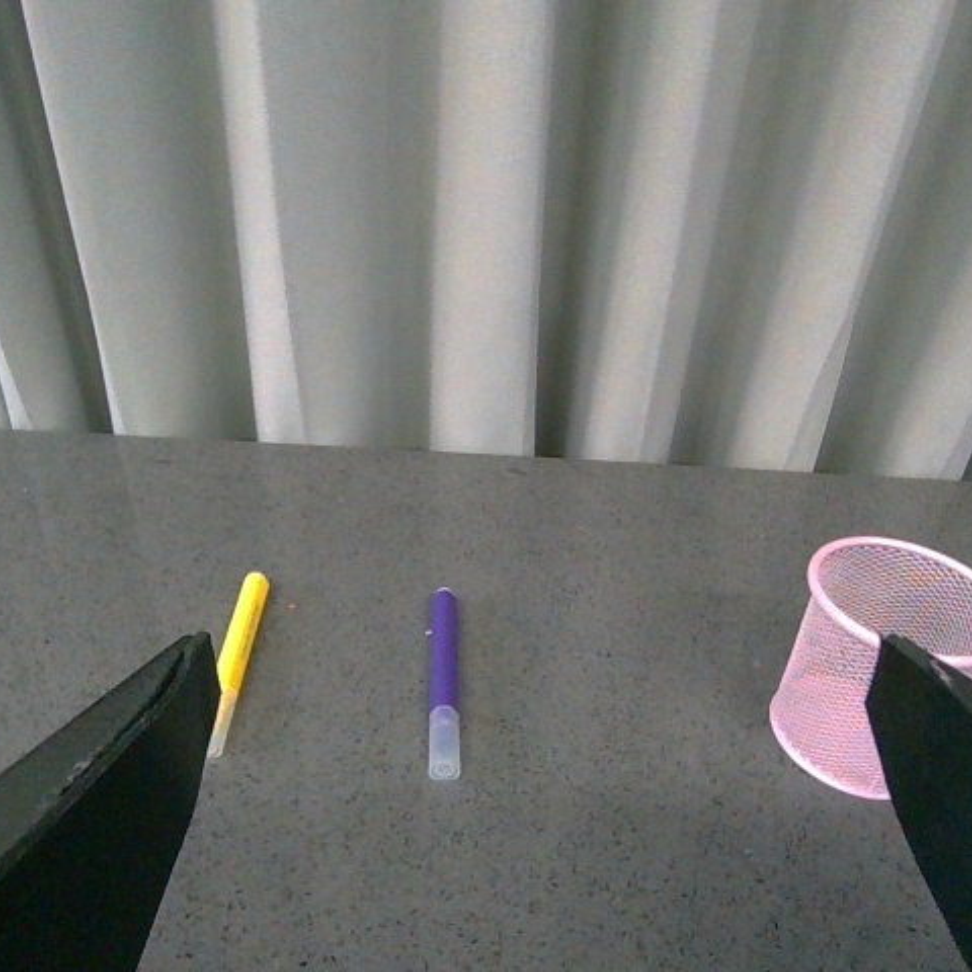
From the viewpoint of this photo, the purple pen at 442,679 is 0.436 metres away.
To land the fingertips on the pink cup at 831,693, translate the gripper 0.165 metres right, 0.199 metres down and 0.203 metres forward.
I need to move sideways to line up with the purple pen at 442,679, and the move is 0.019 metres left.
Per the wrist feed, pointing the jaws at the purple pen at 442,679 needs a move down.
